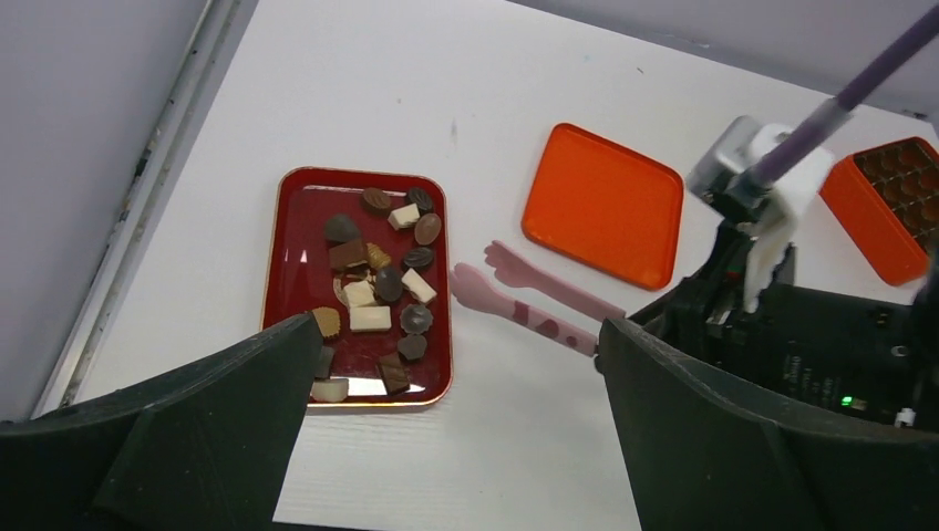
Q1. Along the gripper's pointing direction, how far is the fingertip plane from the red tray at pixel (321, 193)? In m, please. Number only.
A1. 0.291

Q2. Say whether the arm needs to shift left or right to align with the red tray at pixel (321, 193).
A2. left

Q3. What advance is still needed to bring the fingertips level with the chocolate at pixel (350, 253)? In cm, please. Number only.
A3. 21.5

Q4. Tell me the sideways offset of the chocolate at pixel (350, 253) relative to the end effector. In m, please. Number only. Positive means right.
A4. -0.116

